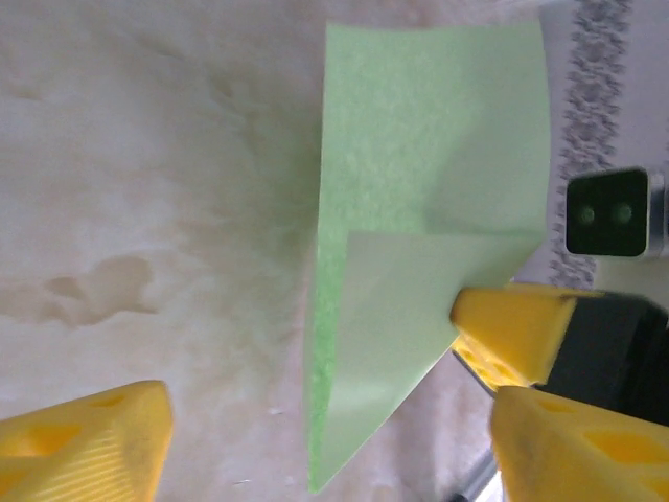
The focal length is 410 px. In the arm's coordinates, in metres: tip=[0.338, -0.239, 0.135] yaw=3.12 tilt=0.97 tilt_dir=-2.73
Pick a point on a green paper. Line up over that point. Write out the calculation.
Green paper: at (437, 124)
Spot straight below the gripper: (97, 320)
Error right in the image ≈ 0.104 m
Error up in the image ≈ 0.082 m
Image right, in the arm's axes = (cos(yaw), sin(yaw)) = (cos(3.12), sin(3.12)) = (-1.000, 0.022)
Image up, in the arm's axes = (-sin(yaw), cos(yaw)) = (-0.022, -1.000)
Move = error right * image right + error up * image up = 0.104 * (-1.000, 0.022) + 0.082 * (-0.022, -1.000) = (-0.106, -0.080) m
Goal = tip + move = (0.338, -0.239) + (-0.106, -0.080) = (0.232, -0.319) m
Distance to move = sqrt((-0.106)^2 + (-0.080)^2) = 0.133 m
Lined up to begin with (within 0.02 m)? 0.133 >= 0.02, so no
